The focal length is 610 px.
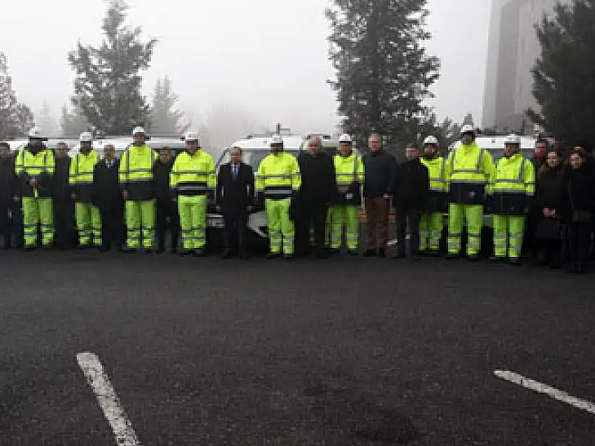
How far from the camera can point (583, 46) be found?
21630 mm

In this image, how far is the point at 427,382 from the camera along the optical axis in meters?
4.55

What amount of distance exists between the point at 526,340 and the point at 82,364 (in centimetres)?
386

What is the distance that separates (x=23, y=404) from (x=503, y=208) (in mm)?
7862

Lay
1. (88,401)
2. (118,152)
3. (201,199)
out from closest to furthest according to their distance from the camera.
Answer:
(88,401), (201,199), (118,152)

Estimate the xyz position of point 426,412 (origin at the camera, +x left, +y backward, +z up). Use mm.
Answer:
(-817, -4006, -1214)

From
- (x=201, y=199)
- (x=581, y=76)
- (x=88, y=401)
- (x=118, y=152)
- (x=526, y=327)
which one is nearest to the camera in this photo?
(x=88, y=401)

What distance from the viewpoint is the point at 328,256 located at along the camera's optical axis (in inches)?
418

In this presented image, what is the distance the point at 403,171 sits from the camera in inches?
409

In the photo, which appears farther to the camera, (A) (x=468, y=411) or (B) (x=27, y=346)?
(B) (x=27, y=346)

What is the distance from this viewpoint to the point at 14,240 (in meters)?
11.5

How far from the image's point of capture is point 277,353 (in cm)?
512

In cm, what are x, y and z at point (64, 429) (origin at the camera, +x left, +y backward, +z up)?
(140, -357, -124)

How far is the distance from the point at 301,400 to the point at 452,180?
6798mm

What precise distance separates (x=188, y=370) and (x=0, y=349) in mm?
1763

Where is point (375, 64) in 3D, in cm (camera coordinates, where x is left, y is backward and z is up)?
(-259, -2110, 537)

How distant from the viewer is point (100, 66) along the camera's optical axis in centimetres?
3329

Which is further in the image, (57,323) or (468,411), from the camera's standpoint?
(57,323)

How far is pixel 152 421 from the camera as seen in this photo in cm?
372

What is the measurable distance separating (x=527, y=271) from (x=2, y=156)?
368 inches

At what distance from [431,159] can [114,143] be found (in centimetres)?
667

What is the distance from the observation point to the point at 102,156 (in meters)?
12.7

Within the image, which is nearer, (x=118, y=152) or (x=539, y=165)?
(x=539, y=165)
